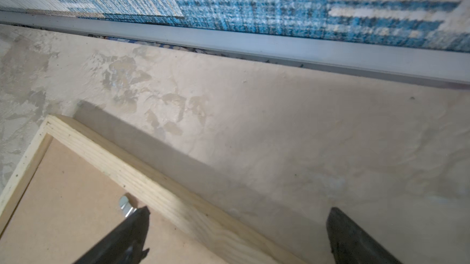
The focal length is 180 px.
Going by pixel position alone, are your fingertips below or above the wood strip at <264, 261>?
Above.
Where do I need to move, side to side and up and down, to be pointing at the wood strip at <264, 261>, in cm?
2 centimetres to the right, 2 centimetres down.
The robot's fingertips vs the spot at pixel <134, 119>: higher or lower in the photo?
Lower.
